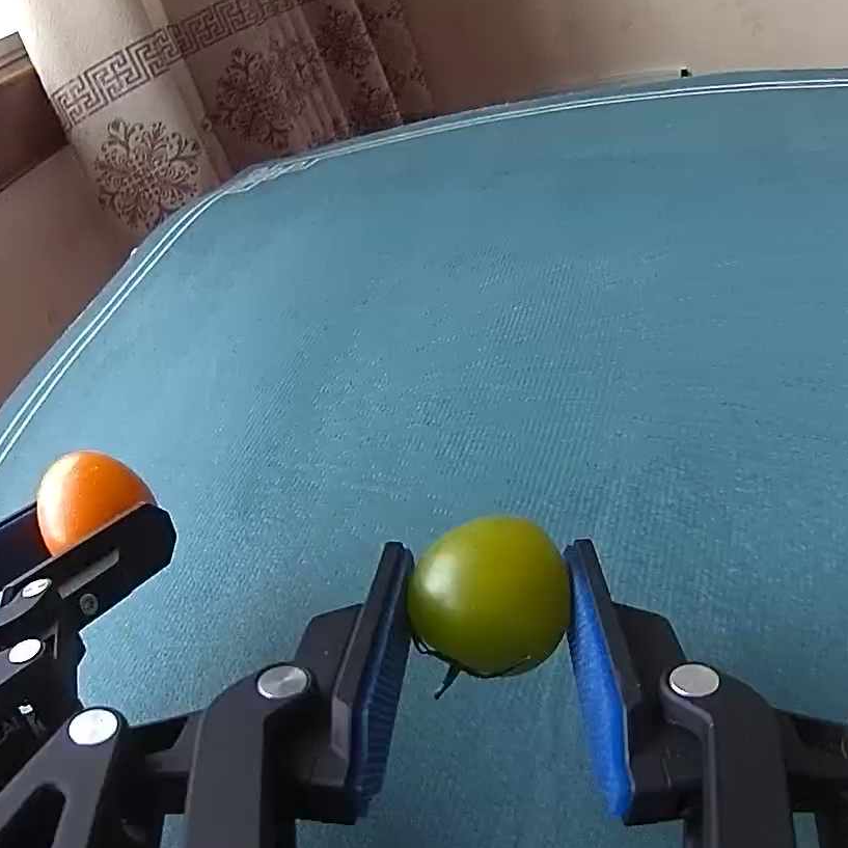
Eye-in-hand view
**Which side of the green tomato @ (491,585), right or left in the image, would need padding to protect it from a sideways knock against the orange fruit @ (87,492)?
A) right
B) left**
B)

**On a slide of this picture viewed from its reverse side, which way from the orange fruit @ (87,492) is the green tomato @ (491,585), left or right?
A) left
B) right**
A)

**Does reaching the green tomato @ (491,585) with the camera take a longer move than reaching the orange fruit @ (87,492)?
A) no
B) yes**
A)

